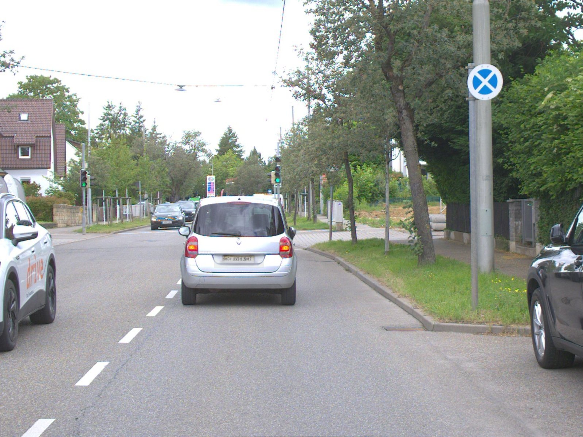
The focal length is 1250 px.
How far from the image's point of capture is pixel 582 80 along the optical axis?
22.0 meters

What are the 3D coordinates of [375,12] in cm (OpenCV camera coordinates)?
(150, -366, 2237)

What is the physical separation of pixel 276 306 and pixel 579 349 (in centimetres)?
747

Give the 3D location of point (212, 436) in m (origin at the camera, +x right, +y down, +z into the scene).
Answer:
(-0.52, 1.44, 8.27)

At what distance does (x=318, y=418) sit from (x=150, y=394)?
175cm

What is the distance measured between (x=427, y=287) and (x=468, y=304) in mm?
3495

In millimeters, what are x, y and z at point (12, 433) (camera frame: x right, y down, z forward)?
(-1878, 1438, 8421)

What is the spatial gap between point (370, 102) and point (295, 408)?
20.3 m

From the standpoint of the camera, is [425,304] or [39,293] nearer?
[39,293]

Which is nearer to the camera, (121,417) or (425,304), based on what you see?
(121,417)

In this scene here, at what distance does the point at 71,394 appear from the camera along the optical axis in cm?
1023

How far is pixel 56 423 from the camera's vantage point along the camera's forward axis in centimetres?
888

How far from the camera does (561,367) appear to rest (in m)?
10.9

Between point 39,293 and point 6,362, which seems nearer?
point 6,362

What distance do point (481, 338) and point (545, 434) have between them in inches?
222

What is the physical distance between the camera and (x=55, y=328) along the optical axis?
15319mm

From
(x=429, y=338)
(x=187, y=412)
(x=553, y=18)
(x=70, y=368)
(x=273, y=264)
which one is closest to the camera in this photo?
(x=187, y=412)

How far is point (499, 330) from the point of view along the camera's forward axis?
1382cm

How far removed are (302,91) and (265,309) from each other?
62.2 ft

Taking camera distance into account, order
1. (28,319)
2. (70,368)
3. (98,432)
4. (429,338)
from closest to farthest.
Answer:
(98,432), (70,368), (28,319), (429,338)

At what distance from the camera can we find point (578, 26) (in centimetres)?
2924

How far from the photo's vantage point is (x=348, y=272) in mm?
26848

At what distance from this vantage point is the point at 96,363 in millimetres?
11972
